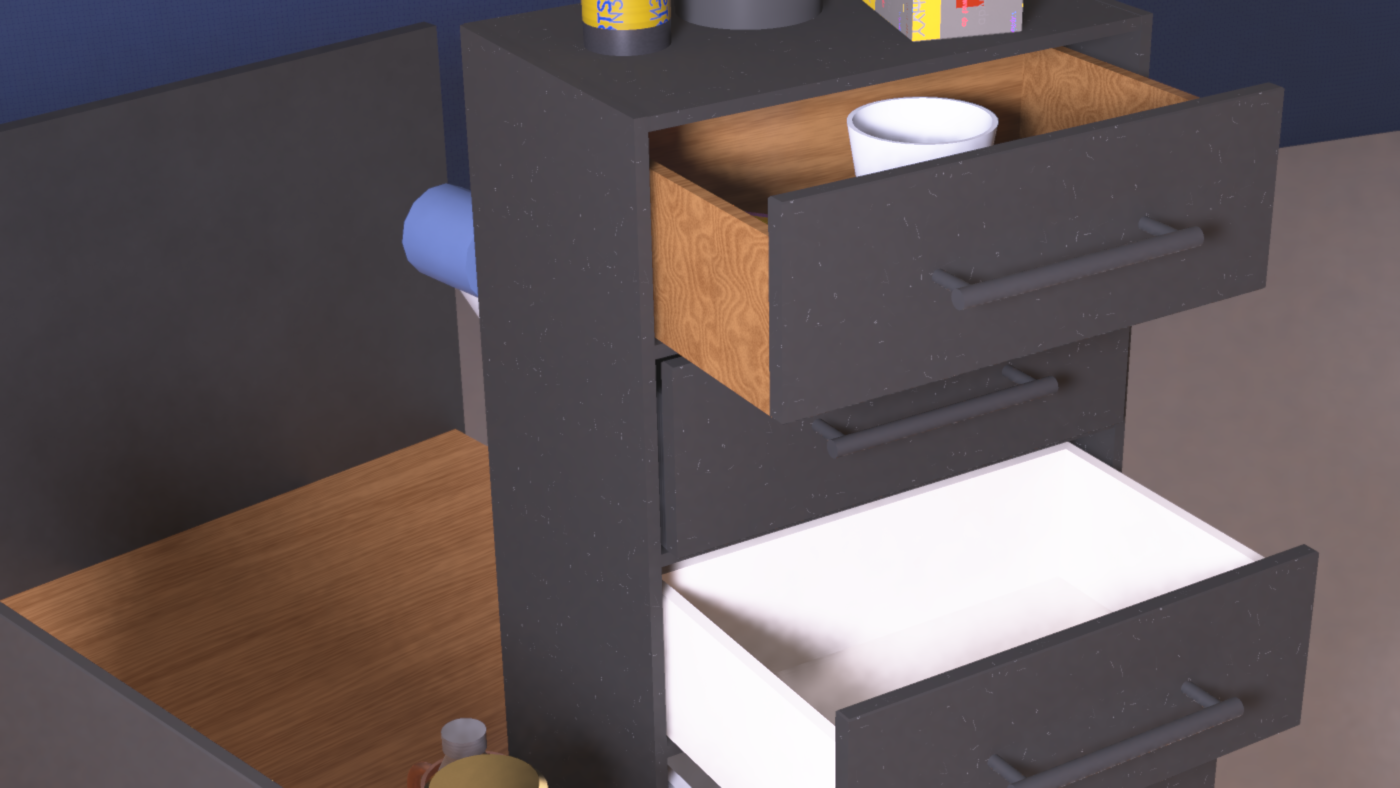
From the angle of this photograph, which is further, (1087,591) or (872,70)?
(1087,591)

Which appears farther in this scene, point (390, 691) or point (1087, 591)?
point (390, 691)

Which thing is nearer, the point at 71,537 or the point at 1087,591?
the point at 1087,591

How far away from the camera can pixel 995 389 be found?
1343 mm

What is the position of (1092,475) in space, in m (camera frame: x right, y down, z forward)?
(0.249, 0.052, 1.434)

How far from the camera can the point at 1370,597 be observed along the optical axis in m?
3.596

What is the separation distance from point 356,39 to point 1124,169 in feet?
3.610

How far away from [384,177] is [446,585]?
1.340ft

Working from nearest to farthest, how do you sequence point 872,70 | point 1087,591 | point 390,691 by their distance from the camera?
point 872,70 → point 1087,591 → point 390,691

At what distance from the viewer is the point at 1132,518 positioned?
140.9 cm

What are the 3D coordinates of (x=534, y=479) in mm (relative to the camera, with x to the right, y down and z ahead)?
(-102, 52, 1385)

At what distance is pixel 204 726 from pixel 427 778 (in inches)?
11.60

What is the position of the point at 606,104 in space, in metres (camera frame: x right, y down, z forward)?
(-0.049, -0.151, 1.181)

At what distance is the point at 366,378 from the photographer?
2.226m

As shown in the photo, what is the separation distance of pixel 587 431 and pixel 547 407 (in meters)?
0.051

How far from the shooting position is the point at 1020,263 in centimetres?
116.6

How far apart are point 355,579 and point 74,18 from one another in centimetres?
272.9

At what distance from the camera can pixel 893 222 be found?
1113mm

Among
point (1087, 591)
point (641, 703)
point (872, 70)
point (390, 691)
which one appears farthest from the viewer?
point (390, 691)

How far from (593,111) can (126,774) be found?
16.30 inches

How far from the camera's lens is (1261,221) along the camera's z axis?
1248 mm

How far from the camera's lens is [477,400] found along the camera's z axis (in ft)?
14.185

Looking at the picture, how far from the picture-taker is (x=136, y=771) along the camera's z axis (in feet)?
3.455
